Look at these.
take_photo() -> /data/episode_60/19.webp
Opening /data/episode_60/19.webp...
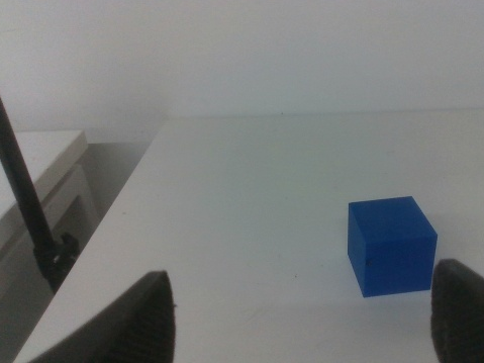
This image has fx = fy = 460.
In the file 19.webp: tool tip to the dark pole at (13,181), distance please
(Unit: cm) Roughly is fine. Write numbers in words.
forty-three centimetres
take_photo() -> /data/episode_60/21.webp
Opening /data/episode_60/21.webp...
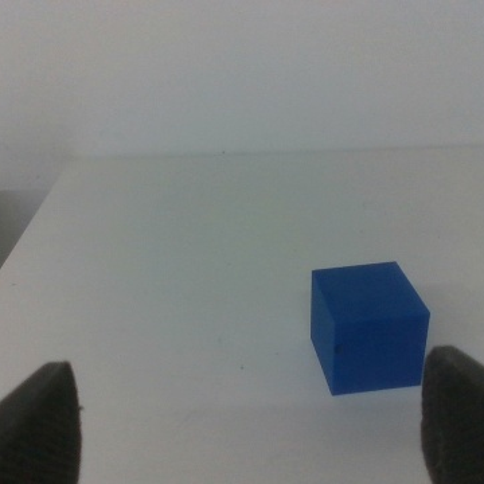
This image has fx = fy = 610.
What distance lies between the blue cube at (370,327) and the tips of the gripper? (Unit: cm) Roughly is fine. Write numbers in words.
twenty centimetres
